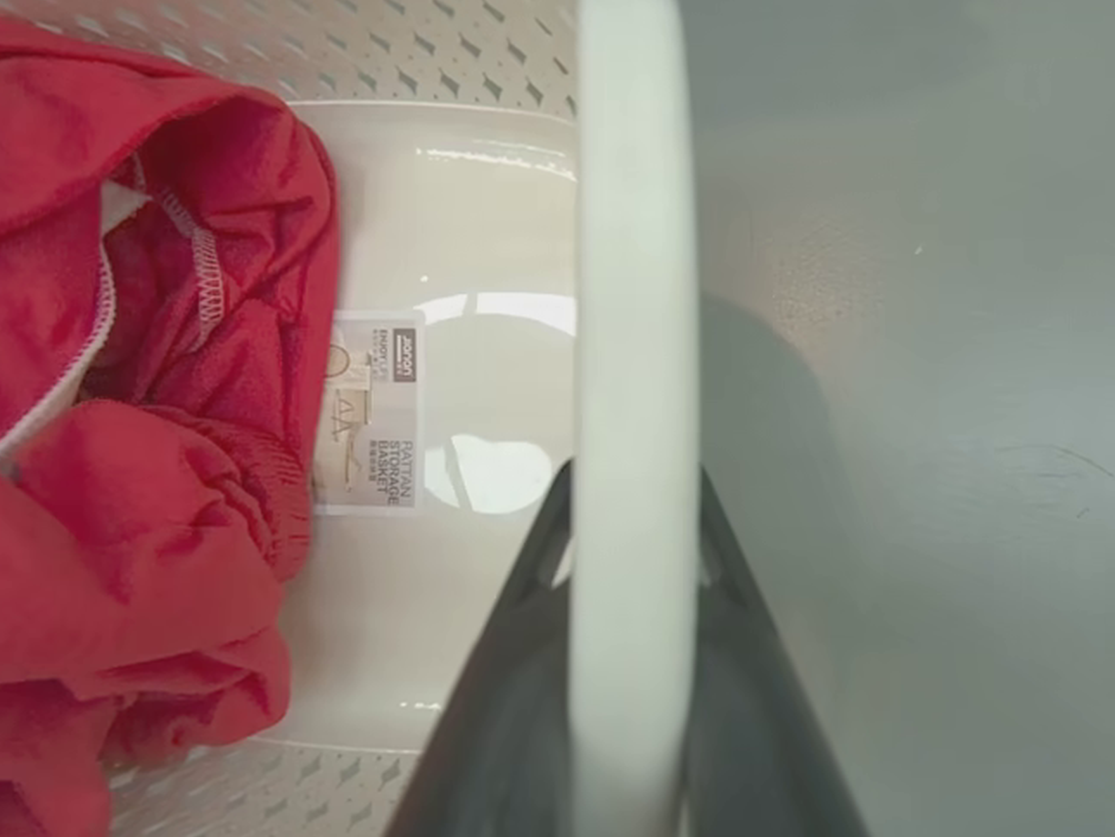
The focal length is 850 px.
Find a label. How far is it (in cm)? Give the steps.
Pixel: (370, 410)
Edge pixels: (366, 317), (366, 509)
Span in the image = 509 − 317 = 192 px
Real span ≈ 5.5 cm
Distance = focal length × real span ÷ span in the image = 850 × 5.5 ÷ 192 = 24.3 cm
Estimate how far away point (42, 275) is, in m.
0.186
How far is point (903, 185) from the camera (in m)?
0.232
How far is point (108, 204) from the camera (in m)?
0.203
